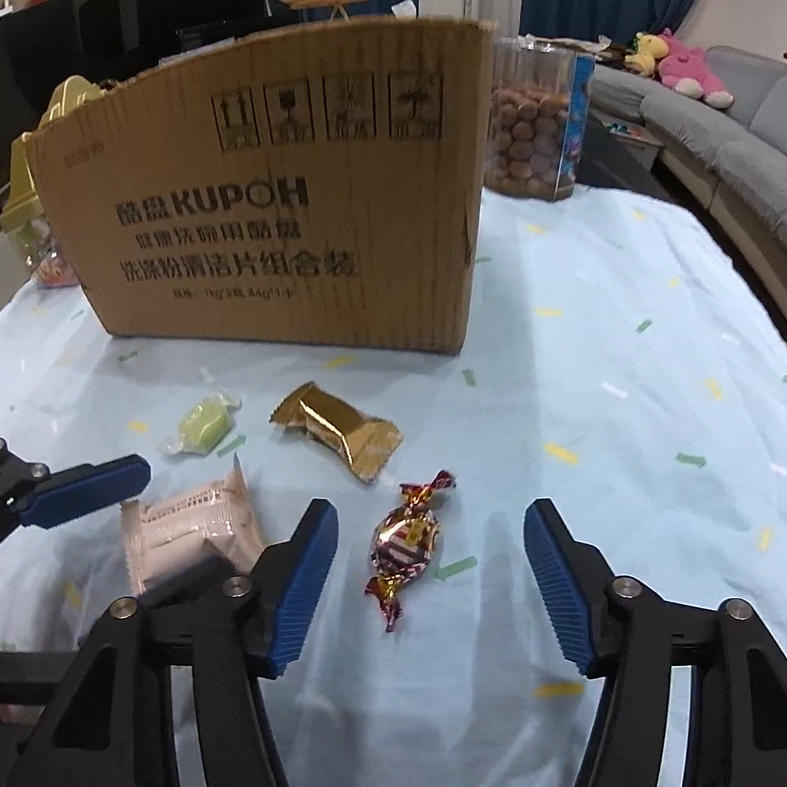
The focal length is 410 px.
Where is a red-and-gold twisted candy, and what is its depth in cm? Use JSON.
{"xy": [405, 541], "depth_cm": 13.2}
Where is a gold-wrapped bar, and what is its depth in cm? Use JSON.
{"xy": [339, 428], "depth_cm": 16.2}
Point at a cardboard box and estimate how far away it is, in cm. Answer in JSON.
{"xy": [292, 205], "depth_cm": 13.9}
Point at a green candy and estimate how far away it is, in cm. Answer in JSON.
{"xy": [204, 428], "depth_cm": 16.6}
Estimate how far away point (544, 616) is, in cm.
12.7
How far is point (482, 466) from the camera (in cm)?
16.5
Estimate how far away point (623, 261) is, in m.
0.264
